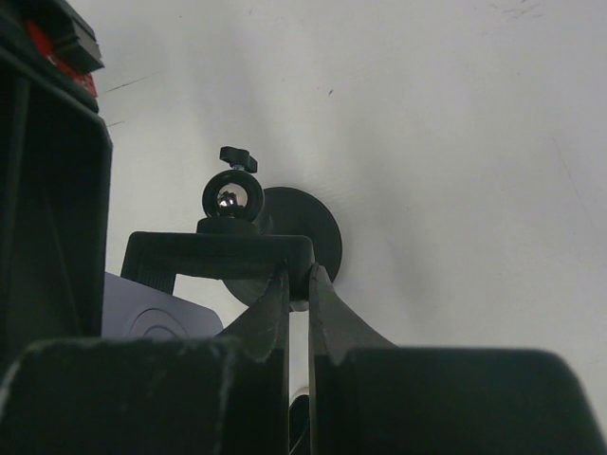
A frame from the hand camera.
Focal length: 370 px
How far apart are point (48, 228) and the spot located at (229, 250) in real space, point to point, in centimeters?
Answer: Approximately 7.5 cm.
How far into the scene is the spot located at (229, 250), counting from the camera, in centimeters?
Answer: Approximately 14.4 cm.
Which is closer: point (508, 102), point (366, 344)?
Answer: Point (366, 344).
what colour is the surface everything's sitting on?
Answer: It's white or light grey, with a few dark scratches.
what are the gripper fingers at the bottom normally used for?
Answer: They're for grasping and holding objects.
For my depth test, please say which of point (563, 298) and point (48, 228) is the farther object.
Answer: Point (563, 298).
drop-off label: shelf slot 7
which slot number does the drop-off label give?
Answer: It gives shelf slot 7.
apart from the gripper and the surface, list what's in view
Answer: There's a black mount with a shiny ball and a round base, a black bracket-shaped part, a dark open container with something red at its top, a pale grey piece with a circular mark, and a partly hidden item between the fingers.
